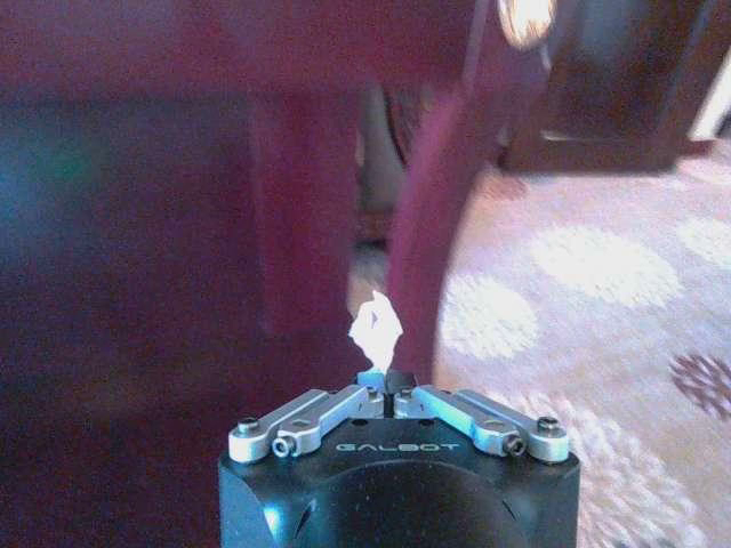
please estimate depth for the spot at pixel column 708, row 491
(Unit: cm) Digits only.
72.7

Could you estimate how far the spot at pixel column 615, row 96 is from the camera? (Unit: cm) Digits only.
166.7

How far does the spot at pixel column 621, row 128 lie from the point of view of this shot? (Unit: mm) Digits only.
1732

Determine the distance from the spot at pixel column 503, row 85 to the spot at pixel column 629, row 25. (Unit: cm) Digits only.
157.1

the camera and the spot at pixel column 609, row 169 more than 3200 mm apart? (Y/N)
N

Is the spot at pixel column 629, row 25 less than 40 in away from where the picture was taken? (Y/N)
N

